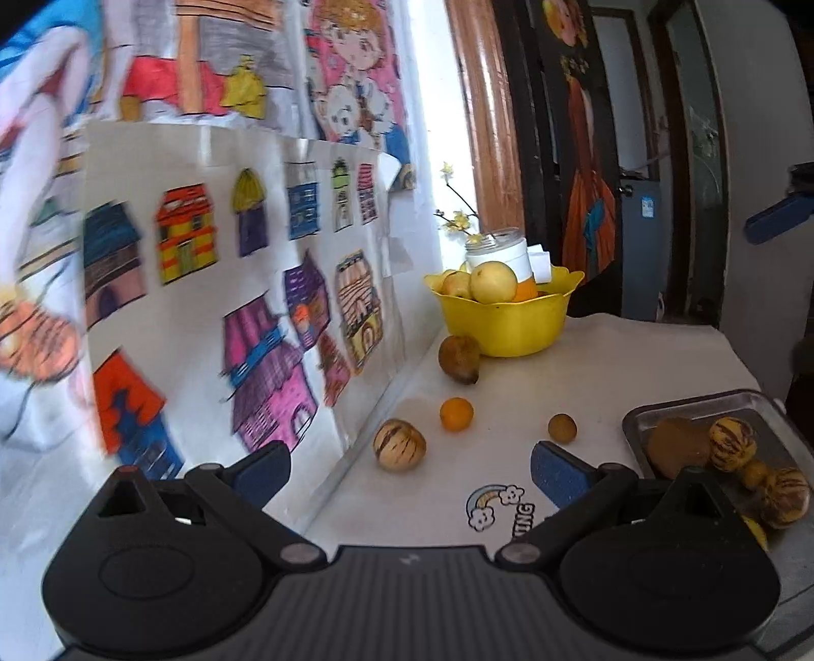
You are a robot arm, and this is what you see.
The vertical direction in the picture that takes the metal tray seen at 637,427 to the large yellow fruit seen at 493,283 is up.
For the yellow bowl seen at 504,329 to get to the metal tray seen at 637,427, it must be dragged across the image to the right.
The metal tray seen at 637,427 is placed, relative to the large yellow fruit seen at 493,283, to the right in this shot.
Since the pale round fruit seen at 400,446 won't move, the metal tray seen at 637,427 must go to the left in the image to meet it.
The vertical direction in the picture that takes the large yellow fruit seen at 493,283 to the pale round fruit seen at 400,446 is down.
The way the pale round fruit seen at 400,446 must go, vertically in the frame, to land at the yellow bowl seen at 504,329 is up.
